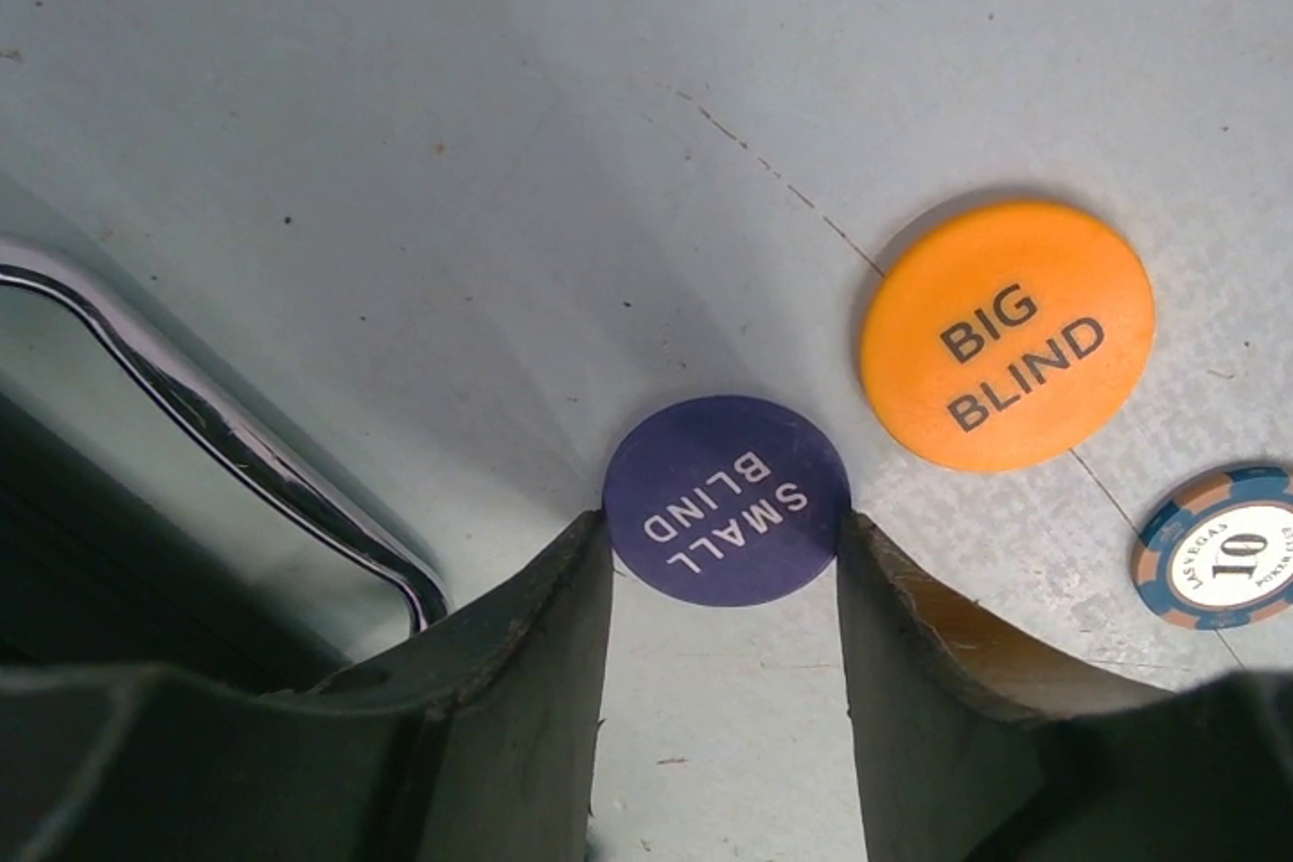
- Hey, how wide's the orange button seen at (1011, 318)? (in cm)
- 4.8 centimetres
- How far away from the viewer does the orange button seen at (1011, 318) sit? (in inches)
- 5.0 inches
